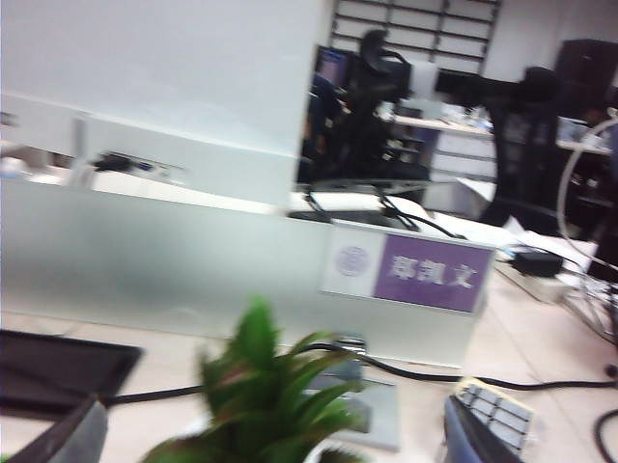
camera range to the spot at pixel (491, 329) (inches) = 25.2
the spot at pixel (478, 153) ↔ the crown at (265, 400) distance (inches) = 156.5
dist the spot at pixel (491, 329) to the spot at pixel (38, 431) (inches) = 22.1
the spot at pixel (478, 153)/the crown at (265, 400) farther from lens = spot at pixel (478, 153)
the spot at pixel (233, 248) distance to camera (inches) = 19.3
